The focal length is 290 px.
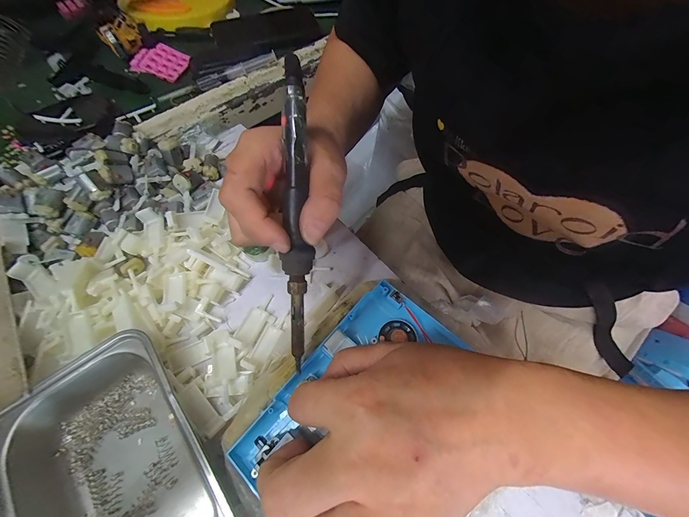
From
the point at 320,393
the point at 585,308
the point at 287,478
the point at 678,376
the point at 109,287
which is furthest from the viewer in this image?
the point at 678,376

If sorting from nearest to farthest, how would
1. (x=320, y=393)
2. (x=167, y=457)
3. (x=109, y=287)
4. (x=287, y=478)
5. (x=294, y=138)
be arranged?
(x=287, y=478), (x=320, y=393), (x=294, y=138), (x=167, y=457), (x=109, y=287)

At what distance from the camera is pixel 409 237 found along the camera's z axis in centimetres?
38.3

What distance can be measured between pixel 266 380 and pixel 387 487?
4.74 inches

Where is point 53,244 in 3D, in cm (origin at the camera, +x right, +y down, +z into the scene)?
(-28.7, -1.4, 29.1)

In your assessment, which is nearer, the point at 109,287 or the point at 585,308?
the point at 109,287

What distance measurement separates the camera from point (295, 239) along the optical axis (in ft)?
0.596

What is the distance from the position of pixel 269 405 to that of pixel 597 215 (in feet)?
0.759

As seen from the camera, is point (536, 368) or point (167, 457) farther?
point (167, 457)

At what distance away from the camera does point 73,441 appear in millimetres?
220

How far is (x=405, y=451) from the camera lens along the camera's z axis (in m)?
0.130

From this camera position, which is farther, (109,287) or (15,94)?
(15,94)

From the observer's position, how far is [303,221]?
17.4 centimetres

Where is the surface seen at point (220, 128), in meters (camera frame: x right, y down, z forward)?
(-0.164, -0.171, 0.389)

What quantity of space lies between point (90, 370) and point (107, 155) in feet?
0.741

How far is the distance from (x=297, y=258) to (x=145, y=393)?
0.181 metres

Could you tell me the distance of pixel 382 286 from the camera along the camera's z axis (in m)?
0.238

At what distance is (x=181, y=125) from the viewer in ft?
1.235

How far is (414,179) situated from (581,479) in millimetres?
350

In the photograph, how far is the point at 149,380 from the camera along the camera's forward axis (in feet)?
0.791

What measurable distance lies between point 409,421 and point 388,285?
11.5cm

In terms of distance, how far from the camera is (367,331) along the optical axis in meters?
0.234

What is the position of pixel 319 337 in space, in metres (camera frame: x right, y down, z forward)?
(-0.019, 0.060, 0.225)
